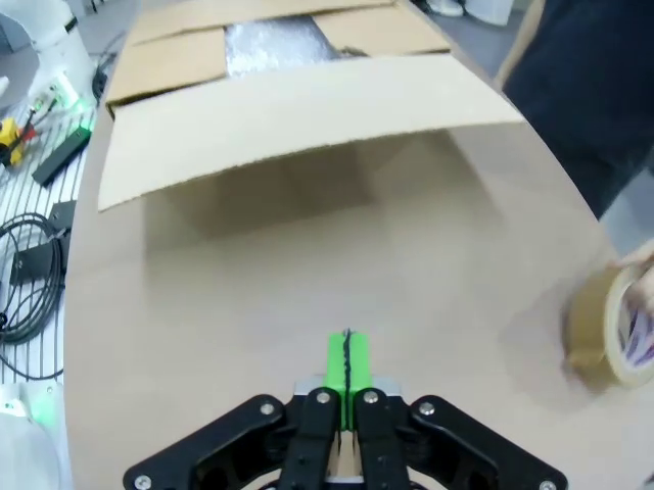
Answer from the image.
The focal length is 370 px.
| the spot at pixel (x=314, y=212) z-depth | 13.7 inches |
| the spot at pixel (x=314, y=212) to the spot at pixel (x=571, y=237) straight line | 11.2 inches |
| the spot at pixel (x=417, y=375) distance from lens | 10.7 inches |
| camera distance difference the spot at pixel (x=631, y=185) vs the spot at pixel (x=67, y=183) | 42.5 inches |
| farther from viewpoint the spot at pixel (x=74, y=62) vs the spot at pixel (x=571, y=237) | the spot at pixel (x=74, y=62) |
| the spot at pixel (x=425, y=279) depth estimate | 12.4 inches |
